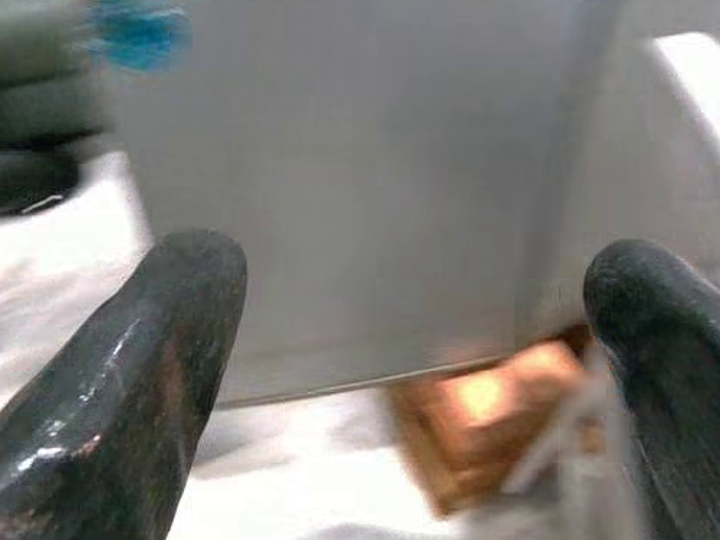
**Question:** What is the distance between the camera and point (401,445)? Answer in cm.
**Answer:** Around 96.0 cm

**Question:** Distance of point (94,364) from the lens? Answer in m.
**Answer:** Around 0.063 m

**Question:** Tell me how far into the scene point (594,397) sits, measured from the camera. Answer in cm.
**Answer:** Around 73.7 cm

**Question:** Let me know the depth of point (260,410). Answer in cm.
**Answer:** Around 102.2 cm

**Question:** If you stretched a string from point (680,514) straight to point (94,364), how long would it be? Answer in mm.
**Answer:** Around 76 mm

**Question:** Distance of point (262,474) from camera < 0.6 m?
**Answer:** No

